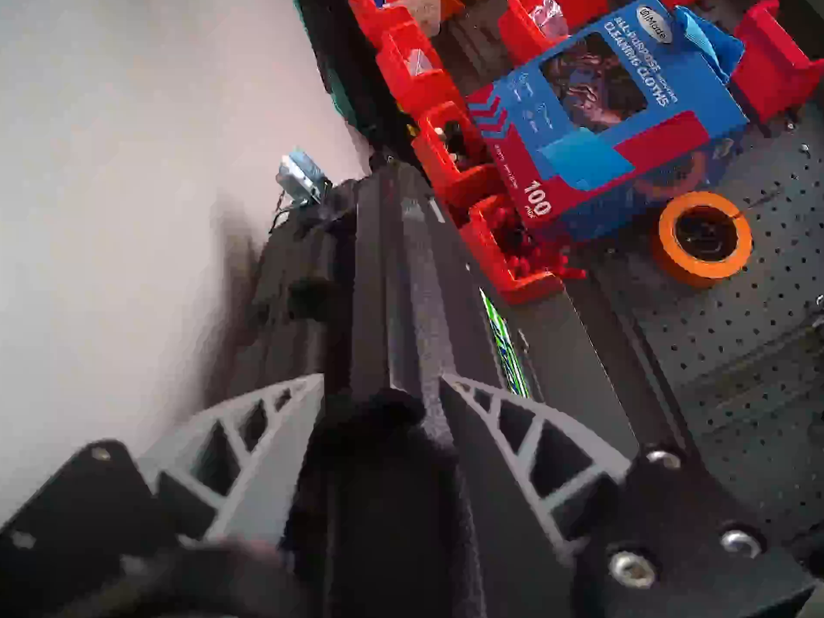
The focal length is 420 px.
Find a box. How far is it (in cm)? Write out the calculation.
Pixel: (618, 122)
Opposite edges: (508, 189), (711, 69)
Span in the image = √((711 − 508)² + (189 − 69)²) = 236 px
Actual span ≈ 23.5 cm
Depth = focal length × actual span ÷ span in the image = 420 × 23.5 ÷ 236 = 41.8 cm
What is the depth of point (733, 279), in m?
0.480
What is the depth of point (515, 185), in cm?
44.3
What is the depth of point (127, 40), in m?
0.246
